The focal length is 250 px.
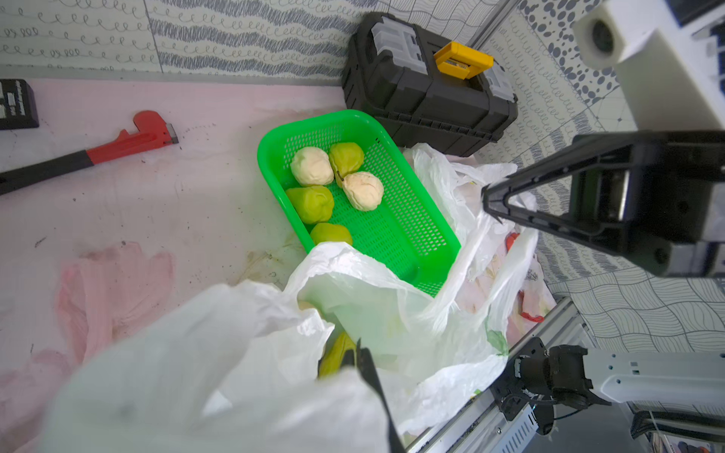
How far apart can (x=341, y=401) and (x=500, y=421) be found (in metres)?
0.589

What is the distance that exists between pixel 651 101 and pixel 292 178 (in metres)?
0.457

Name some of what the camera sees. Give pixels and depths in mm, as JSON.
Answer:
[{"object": "green basket", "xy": [411, 235], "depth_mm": 533}]

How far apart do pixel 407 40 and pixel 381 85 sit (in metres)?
0.125

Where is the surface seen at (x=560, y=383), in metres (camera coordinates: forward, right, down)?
(0.427, 0.343, 0.258)

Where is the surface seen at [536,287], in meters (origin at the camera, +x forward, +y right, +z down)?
(0.656, 0.463, 0.162)

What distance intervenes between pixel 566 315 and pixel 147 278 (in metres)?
0.929

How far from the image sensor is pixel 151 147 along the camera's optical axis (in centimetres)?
41.0

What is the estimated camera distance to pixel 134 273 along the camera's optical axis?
0.348 m

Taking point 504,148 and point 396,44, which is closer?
point 396,44

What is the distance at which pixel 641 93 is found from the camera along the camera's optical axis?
0.148 m

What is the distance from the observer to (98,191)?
366 millimetres

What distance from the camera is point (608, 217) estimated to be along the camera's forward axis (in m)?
0.154

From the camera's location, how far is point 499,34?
727 mm

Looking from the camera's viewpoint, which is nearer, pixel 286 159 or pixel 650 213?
pixel 650 213

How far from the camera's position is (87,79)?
41.6 cm

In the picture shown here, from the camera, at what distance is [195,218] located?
15.94 inches
